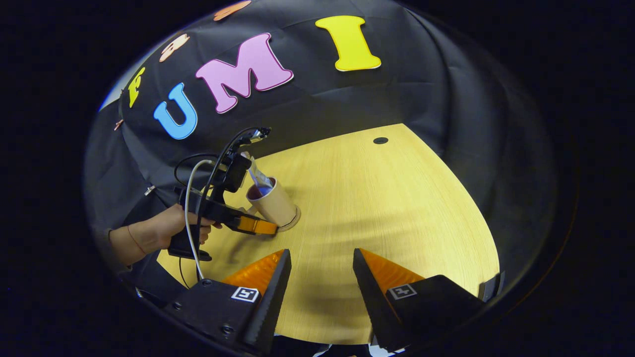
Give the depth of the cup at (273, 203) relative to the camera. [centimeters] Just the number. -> 30.4
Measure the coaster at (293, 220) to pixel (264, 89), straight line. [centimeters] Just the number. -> 52.7
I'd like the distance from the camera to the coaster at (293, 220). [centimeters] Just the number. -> 33.8
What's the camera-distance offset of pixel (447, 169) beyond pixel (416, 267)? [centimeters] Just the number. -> 11.6
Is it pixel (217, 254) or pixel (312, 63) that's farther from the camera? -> pixel (312, 63)
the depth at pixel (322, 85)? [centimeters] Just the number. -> 46.7
